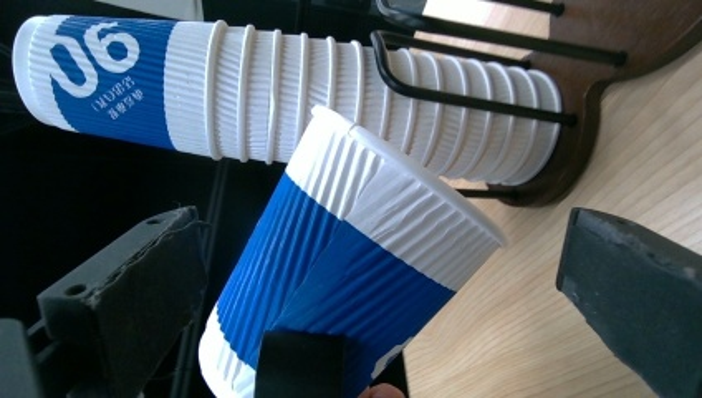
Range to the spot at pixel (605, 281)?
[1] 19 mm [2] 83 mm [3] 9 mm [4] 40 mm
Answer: 2
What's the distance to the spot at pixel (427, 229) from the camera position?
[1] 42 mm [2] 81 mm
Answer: 2
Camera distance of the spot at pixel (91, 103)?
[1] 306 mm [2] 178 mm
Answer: 2
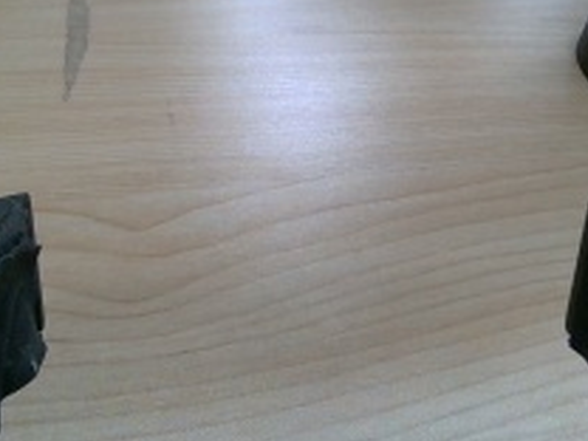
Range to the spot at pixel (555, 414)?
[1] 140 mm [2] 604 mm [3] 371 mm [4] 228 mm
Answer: 1
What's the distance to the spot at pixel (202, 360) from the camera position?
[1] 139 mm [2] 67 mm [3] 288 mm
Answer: 1
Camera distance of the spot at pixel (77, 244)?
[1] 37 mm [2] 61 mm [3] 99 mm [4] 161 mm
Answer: 4
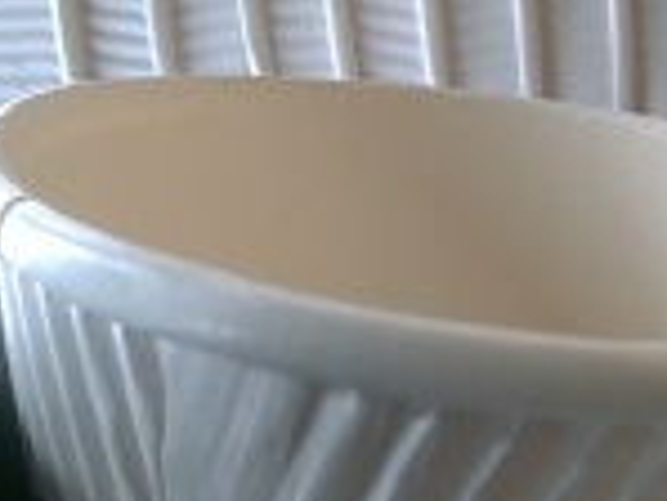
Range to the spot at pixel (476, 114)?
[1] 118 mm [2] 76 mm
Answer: 1
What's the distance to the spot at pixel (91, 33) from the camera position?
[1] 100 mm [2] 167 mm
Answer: 2
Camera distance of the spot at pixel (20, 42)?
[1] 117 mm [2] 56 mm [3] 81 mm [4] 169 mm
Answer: 4
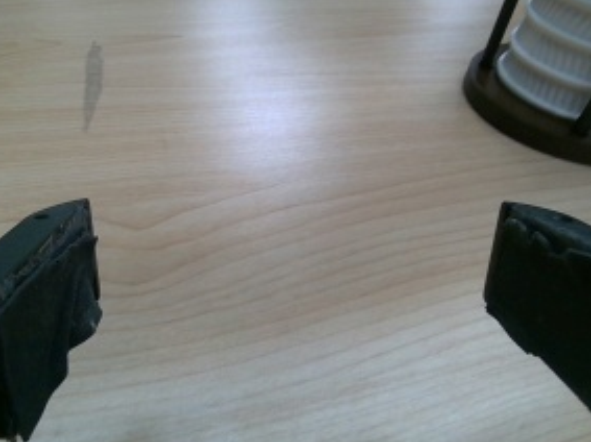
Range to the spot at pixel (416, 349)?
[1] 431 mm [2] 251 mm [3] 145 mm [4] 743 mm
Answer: 3
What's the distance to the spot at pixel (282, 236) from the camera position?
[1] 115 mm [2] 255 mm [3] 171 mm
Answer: 3
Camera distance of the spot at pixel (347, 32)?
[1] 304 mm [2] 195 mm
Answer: 1
